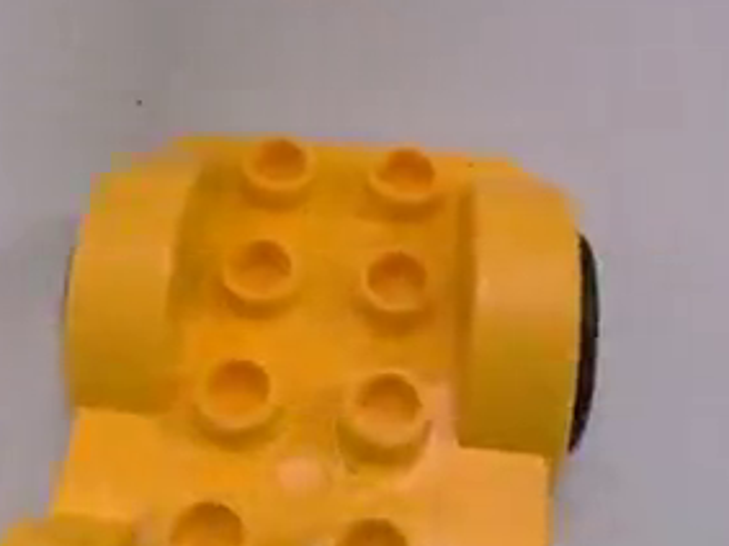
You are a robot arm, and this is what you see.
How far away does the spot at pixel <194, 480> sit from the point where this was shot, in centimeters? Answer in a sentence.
The spot at pixel <194, 480> sits 10.4 centimeters from the camera.
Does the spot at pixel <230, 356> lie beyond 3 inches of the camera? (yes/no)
Yes.
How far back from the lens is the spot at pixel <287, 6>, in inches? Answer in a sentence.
The spot at pixel <287, 6> sits 7.1 inches from the camera.
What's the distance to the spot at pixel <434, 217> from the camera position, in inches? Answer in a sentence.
The distance between the lens and the spot at pixel <434, 217> is 4.8 inches.
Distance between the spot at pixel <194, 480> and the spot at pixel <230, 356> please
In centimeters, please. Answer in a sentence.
The direct distance between the spot at pixel <194, 480> and the spot at pixel <230, 356> works out to 1.3 centimeters.
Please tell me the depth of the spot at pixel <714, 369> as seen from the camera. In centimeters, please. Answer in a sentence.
From the lens, the spot at pixel <714, 369> is about 14.0 centimeters away.
